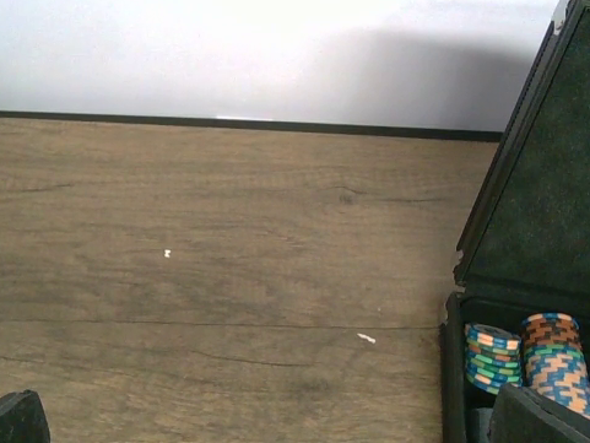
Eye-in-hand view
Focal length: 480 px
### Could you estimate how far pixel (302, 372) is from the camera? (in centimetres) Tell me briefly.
Looking through the camera, pixel (302, 372) is about 36.0 centimetres away.

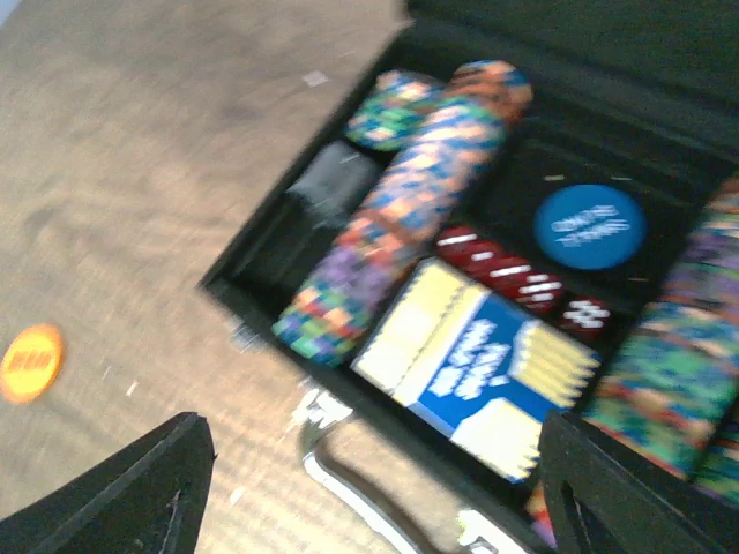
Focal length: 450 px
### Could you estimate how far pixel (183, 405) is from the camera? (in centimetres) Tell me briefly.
Looking through the camera, pixel (183, 405) is about 27.2 centimetres away.

